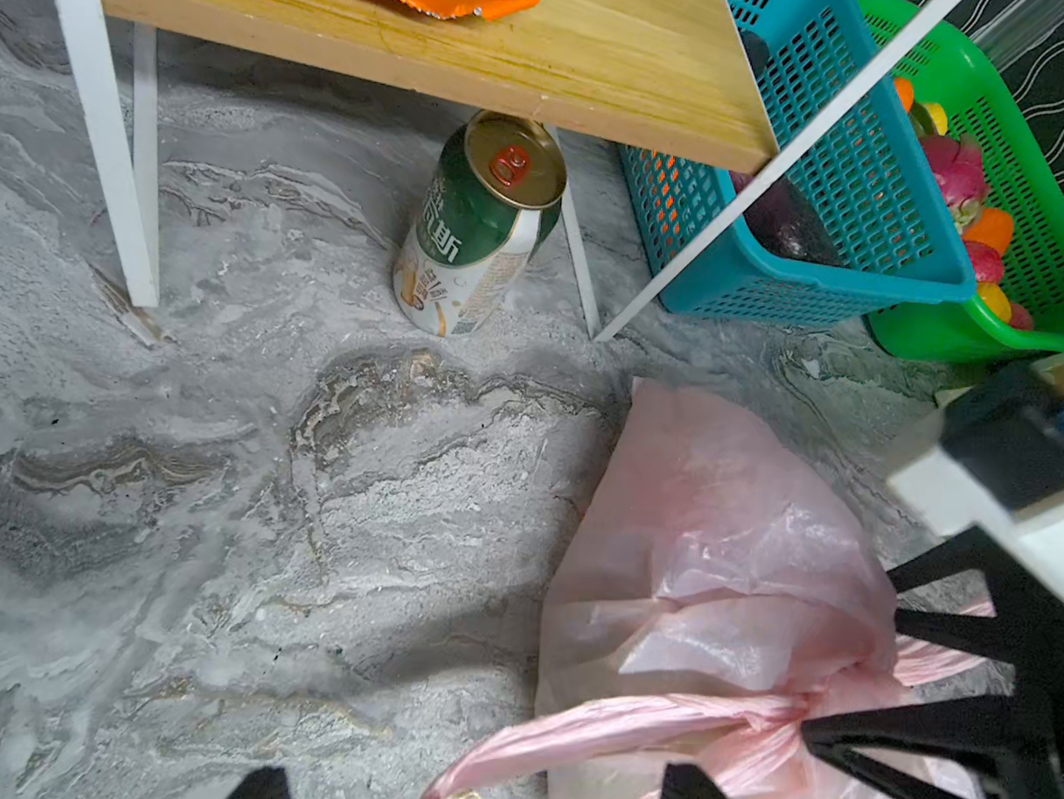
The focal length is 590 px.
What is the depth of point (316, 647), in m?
0.286
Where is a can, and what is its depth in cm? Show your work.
Position in the image: (486, 217)
Opposite edges: (423, 202), (534, 250)
Size in pixels = √((534 - 423)² + (250 - 202)²) = 121 px
Real size ≈ 5.9 cm
Depth = focal length × real size / size in pixels = 590 × 5.9 / 121 = 28.8 cm
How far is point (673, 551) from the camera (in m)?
0.274
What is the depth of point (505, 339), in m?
0.391
